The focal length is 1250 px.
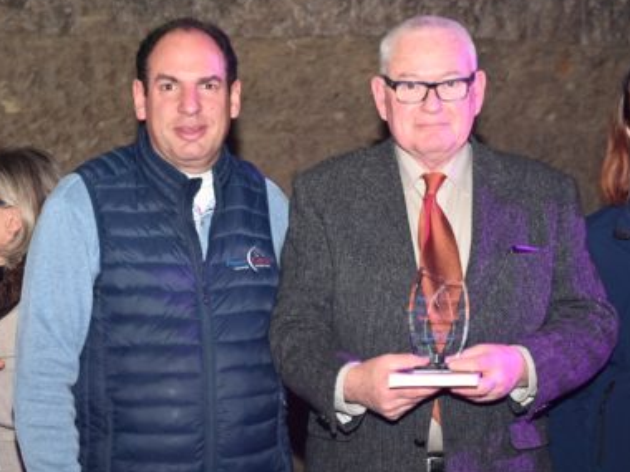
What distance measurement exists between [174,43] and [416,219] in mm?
717

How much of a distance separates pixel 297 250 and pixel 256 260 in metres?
0.14

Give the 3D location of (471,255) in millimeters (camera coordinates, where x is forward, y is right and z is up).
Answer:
(2780, 348, -44)

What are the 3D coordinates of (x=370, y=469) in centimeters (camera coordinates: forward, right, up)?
(273, 12, -51)

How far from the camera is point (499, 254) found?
2.79 meters

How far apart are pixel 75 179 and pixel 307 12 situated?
95.1 inches

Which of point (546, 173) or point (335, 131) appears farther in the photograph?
point (335, 131)

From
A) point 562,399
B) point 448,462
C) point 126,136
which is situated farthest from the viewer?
point 126,136

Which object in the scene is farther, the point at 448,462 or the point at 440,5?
the point at 440,5

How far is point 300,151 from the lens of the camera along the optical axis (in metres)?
5.18

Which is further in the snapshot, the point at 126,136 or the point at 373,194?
the point at 126,136

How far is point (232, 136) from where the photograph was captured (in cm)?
514

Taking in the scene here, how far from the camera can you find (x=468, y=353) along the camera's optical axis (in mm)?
2571

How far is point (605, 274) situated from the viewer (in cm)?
322

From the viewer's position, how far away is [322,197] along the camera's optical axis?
291 cm

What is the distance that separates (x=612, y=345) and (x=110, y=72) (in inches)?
109

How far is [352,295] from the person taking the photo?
2.79 meters

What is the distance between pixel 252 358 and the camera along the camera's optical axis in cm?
292

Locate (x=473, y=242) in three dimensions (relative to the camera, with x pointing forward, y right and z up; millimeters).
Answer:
(2796, 354, -15)

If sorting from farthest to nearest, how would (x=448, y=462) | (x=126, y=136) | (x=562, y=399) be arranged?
(x=126, y=136), (x=562, y=399), (x=448, y=462)

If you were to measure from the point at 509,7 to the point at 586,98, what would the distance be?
0.53 meters

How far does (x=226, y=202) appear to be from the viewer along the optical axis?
9.99 feet

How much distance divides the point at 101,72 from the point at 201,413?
249 cm
